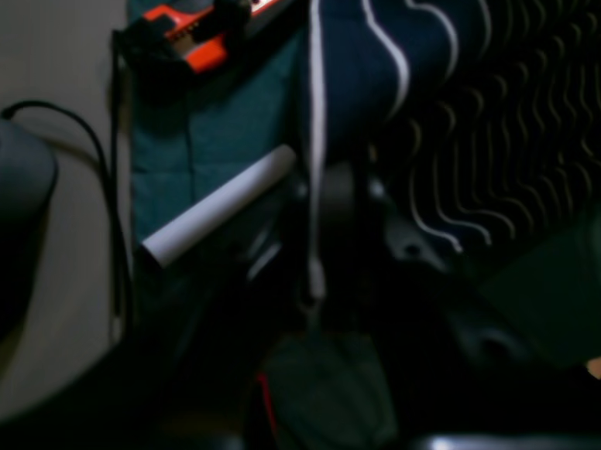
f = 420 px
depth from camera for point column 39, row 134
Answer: In camera coordinates, point column 39, row 134 has a depth of 0.213 m.
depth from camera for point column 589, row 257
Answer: In camera coordinates, point column 589, row 257 has a depth of 0.375 m.
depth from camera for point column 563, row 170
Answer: In camera coordinates, point column 563, row 170 has a depth of 0.347 m.
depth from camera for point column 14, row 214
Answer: In camera coordinates, point column 14, row 214 has a depth of 0.195 m.
